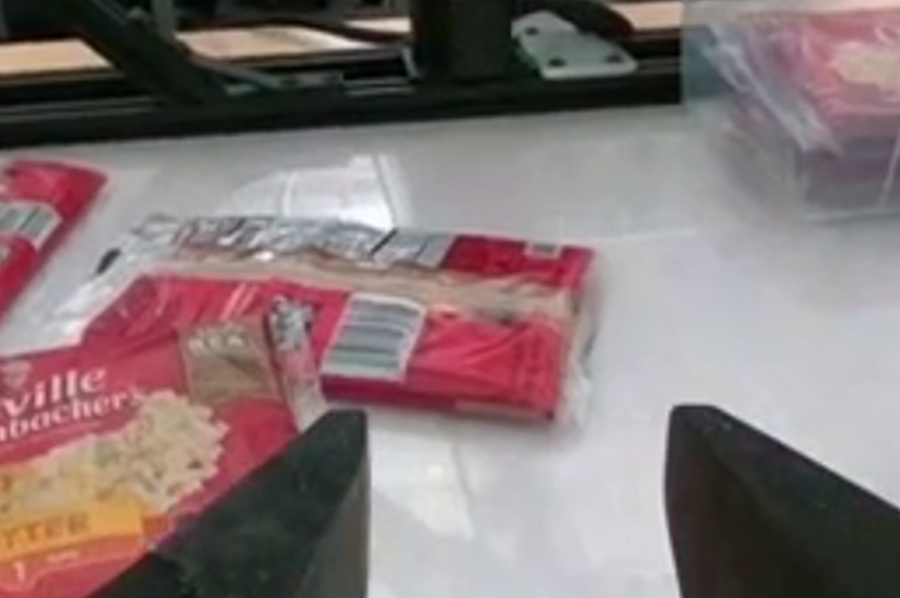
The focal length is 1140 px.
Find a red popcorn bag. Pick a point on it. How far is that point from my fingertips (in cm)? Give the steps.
Where the fingertips would meet: at (514, 447), depth ~ 10.9 cm
Red popcorn bag: at (450, 323), depth ~ 36.0 cm
Forward = object depth - fingertip depth = 36.0 - 10.9 = 25.1 cm
Right of the fingertips ~ 0.4 cm
Down from the fingertips ~ 0.3 cm
Total distance = sqrt(forward**2 + right**2 + down**2) = sqrt(25.1**2 + 0.4**2 + 0.3**2) = 25.1 cm
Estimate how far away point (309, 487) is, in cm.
8.6
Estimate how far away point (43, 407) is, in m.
0.318
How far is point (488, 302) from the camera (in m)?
0.373
